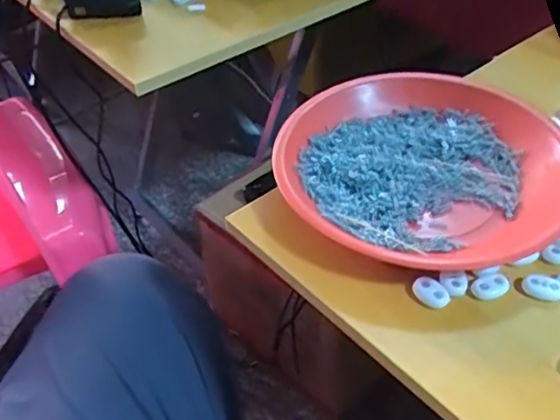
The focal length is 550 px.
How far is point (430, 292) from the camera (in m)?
0.316
